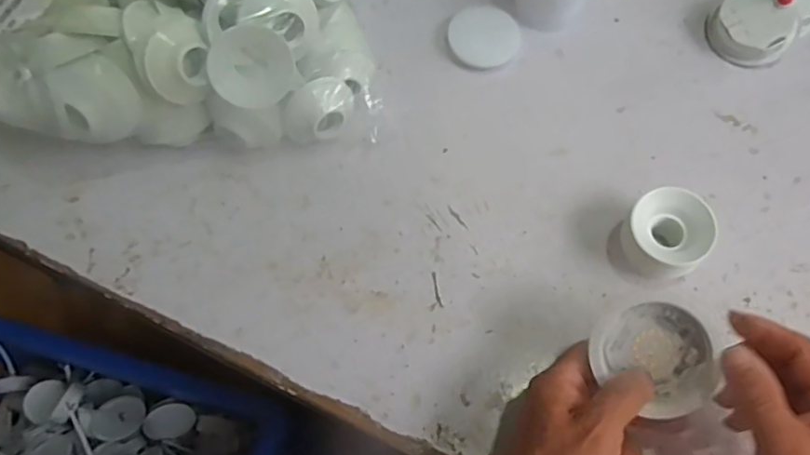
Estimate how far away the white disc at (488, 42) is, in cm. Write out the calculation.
Edges: (446, 37), (521, 37)
Real size ≈ 6.5 cm
Apparent size = 521 - 446 = 75 px
Focal length ≈ 610 px
Depth = focal length × real size / apparent size = 610 × 6.5 / 75 = 52.9 cm
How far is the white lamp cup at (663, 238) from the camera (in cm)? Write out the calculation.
Edges: (620, 232), (718, 232)
Real size ≈ 7.0 cm
Apparent size = 718 - 620 = 98 px
Depth = focal length × real size / apparent size = 610 × 7.0 / 98 = 43.6 cm
